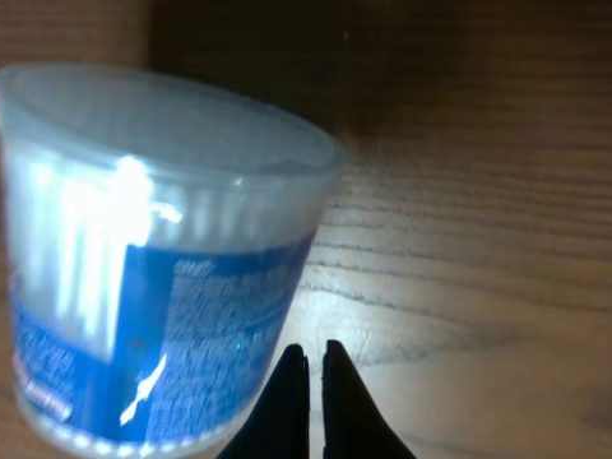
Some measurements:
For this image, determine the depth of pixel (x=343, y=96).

134 millimeters

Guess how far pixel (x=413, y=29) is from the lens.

124 millimeters

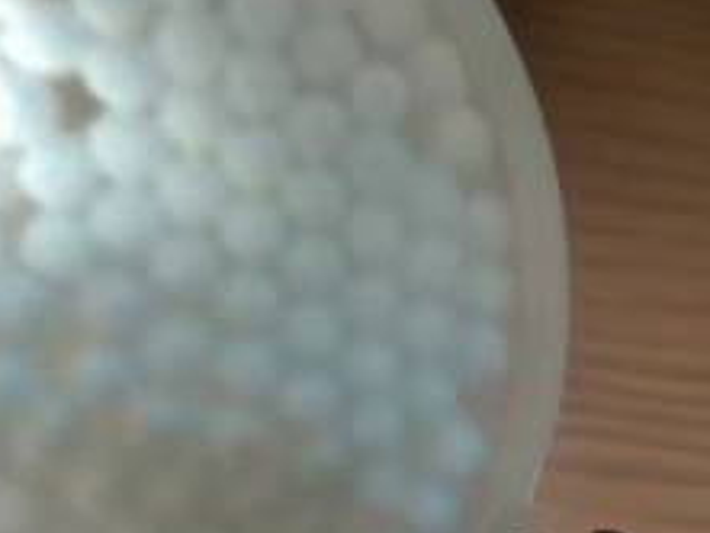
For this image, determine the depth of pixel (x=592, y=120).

155 millimeters

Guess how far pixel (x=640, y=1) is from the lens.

152 millimeters

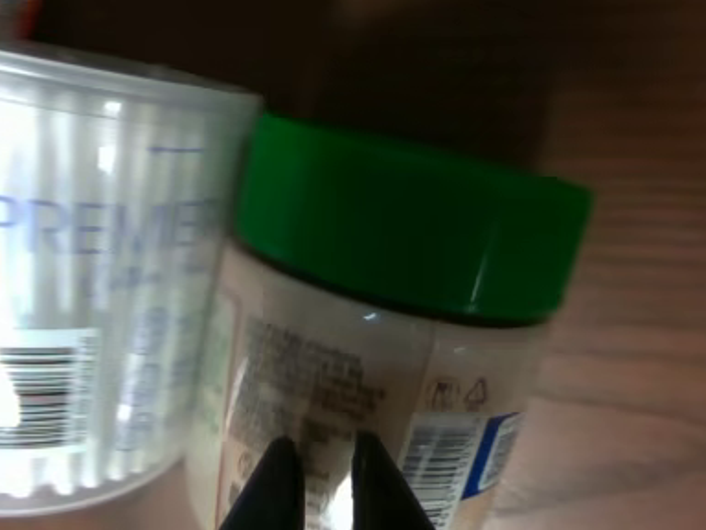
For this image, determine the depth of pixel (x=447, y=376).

94 millimeters

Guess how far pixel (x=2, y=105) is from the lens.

85 millimeters

